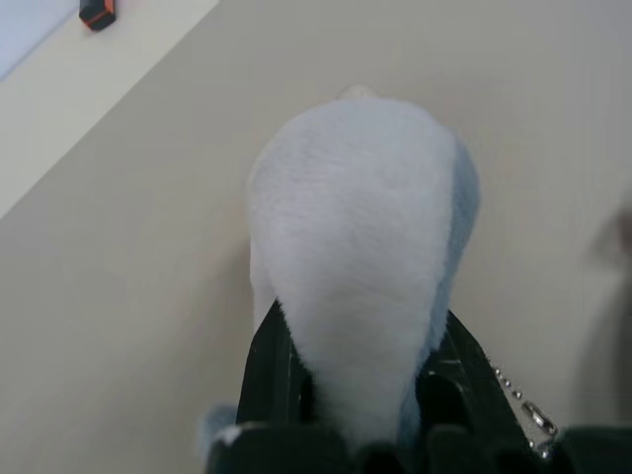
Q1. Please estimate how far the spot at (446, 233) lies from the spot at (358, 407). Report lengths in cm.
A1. about 3.2 cm

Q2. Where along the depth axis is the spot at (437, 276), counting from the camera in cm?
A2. about 6.5 cm

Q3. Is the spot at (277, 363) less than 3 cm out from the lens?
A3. no

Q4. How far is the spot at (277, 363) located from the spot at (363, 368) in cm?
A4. about 1.4 cm

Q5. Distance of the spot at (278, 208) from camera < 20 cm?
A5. yes

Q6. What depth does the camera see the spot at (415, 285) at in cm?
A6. about 6.2 cm

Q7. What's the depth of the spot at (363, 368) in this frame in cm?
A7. about 6.2 cm

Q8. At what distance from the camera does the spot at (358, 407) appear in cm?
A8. about 6.1 cm

